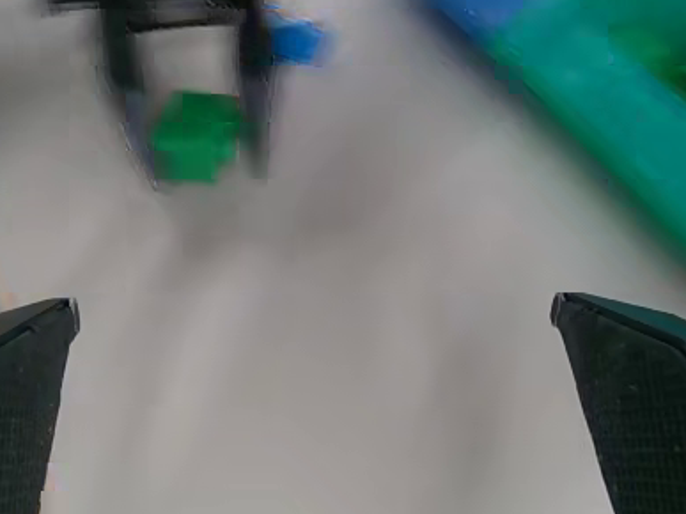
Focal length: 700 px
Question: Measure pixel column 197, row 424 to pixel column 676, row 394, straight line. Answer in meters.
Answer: ~0.130 metres.

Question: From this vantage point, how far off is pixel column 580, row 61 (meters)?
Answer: ~0.250 metres.

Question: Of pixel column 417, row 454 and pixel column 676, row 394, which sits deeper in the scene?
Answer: Pixel column 417, row 454.

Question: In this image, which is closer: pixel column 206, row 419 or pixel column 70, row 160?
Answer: Pixel column 206, row 419.

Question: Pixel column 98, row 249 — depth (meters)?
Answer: ~0.214 metres.

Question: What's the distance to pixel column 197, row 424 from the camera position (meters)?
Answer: ~0.181 metres.

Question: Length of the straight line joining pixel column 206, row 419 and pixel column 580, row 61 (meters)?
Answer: ~0.175 metres.

